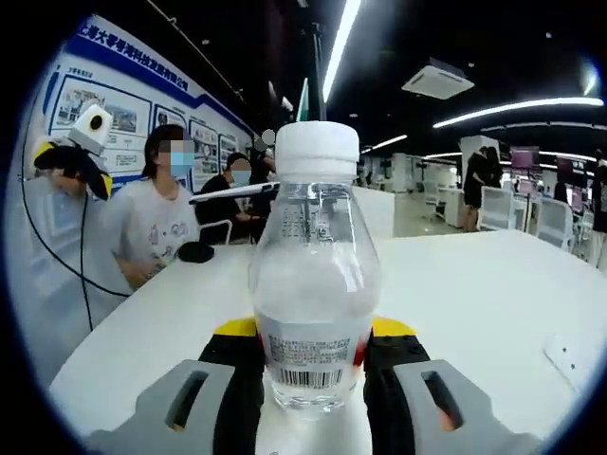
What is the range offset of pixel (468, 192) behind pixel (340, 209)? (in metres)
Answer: 2.37 m
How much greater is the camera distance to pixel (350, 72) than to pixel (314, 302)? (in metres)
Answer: 2.40 m
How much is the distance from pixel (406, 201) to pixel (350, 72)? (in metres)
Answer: 3.44 m
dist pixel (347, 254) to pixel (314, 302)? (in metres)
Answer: 0.02 m
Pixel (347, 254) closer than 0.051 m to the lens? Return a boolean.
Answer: false
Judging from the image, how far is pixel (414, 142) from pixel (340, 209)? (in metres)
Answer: 5.58 m
